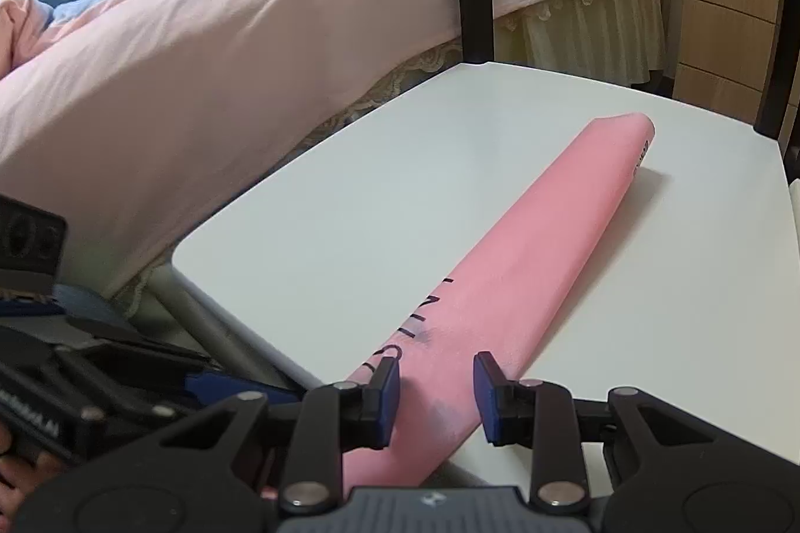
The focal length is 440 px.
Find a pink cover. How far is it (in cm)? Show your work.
Location: (501, 299)
Endpoints: (456, 266), (539, 342)
Span in the image = sqrt((539 - 456)**2 + (342 - 266)**2) = 113 px
True span ~ 4.7 cm
Distance from the camera = focal length * true span / span in the image = 440 * 4.7 / 113 = 18.3 cm
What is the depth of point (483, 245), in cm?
19.2
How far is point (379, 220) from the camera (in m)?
0.255
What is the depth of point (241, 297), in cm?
22.0
